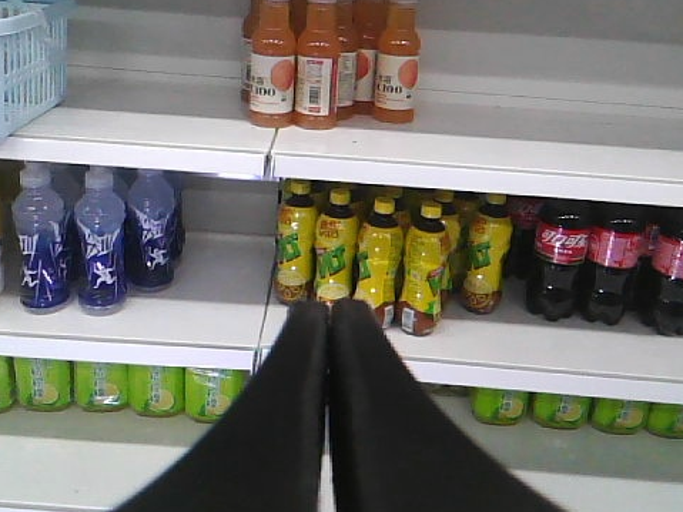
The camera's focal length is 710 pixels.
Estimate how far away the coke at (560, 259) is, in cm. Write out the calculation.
True size ≈ 6.2 cm
Edges: (537, 256), (581, 263)
Apparent size = √((581 − 537)² + (263 − 256)²) = 45 px
Distance from the camera = focal length × true size / apparent size = 710 × 6.2 / 45 = 97.8 cm
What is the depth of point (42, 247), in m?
0.968
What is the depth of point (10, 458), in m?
1.059
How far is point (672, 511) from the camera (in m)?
1.180
